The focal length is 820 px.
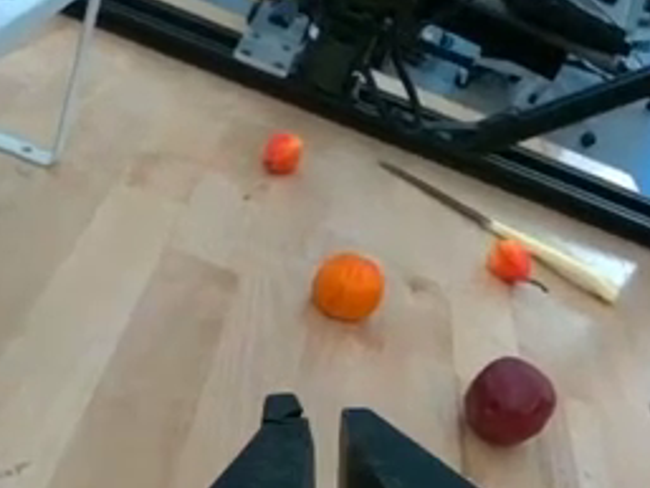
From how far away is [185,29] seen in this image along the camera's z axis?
0.758 m

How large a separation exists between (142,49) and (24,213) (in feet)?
0.974

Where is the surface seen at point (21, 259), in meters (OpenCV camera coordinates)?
(-0.162, 0.008, 0.422)

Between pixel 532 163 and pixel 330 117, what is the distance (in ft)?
0.660

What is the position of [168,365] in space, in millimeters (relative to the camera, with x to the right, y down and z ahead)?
(-79, 61, 401)

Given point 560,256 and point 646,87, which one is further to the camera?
point 646,87

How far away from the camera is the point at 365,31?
731mm

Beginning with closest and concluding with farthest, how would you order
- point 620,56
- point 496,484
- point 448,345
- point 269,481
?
point 269,481 → point 496,484 → point 448,345 → point 620,56

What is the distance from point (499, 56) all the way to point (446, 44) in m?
0.072

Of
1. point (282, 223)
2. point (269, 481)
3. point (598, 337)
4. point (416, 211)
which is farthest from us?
point (416, 211)

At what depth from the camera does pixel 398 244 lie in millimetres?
603

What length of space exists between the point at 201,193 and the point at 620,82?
1.273 feet

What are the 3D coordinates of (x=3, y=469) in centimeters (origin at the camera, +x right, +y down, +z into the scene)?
(-12.9, 9.0, 31.3)

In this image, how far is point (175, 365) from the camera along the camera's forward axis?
403 mm

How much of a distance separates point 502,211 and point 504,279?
4.82 inches

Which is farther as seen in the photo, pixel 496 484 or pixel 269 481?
pixel 496 484

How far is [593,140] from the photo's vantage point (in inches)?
135.94

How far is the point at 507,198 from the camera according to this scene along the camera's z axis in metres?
0.750

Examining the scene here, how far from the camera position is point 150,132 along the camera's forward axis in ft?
1.945

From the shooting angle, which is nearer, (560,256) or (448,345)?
(448,345)

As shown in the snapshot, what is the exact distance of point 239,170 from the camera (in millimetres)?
597

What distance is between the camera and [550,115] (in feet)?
2.420

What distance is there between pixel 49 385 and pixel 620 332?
0.429 meters
